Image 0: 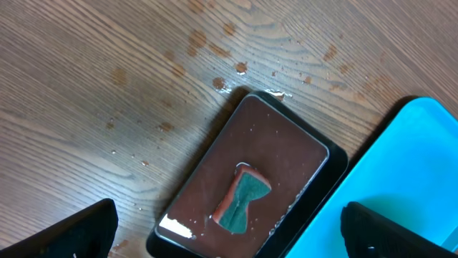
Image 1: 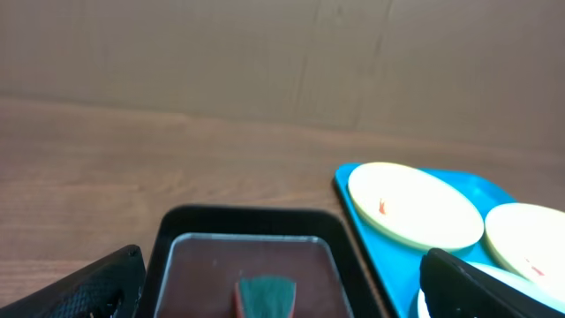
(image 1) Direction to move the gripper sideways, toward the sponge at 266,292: left.
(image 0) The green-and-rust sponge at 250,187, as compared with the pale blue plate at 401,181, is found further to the left in the image.
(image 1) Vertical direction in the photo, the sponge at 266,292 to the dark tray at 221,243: up.
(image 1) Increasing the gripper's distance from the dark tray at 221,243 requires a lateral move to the right.
